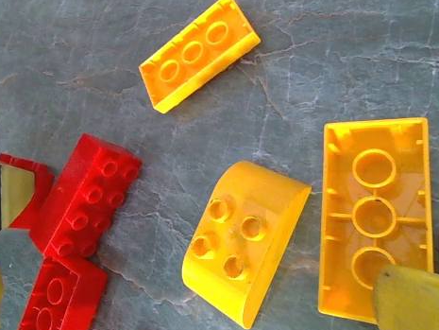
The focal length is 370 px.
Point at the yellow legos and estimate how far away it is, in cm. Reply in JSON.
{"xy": [245, 243], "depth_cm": 14.1}
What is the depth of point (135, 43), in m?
0.238
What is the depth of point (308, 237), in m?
0.147
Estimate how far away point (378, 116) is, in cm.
14.5
